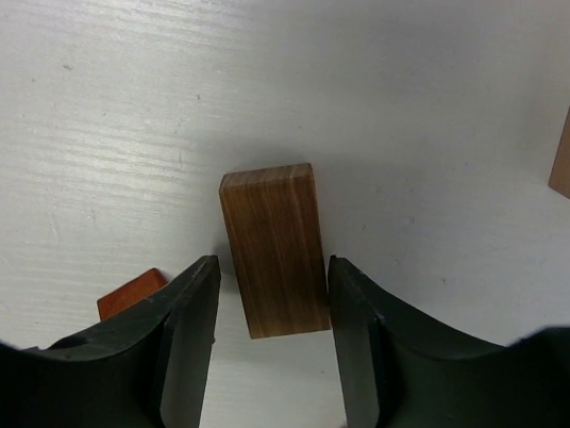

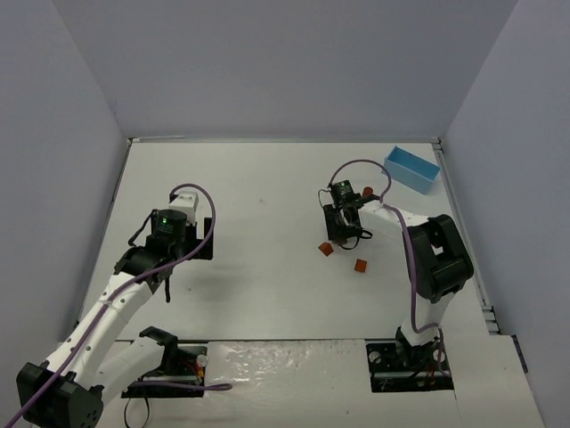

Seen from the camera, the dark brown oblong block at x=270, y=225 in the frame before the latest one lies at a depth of 13.1 cm.
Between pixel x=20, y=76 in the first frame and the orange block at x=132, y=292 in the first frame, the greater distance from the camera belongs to the orange block at x=132, y=292 in the first frame.
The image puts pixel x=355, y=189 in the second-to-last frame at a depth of 14.3 cm.
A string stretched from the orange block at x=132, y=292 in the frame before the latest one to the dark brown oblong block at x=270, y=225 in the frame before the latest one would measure 6.2 cm.
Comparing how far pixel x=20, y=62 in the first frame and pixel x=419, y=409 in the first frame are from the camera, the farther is pixel x=20, y=62 in the first frame.
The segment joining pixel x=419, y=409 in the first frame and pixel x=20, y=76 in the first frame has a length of 13.8 cm.
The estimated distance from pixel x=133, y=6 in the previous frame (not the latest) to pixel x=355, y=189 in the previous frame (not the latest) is 8.8 cm.
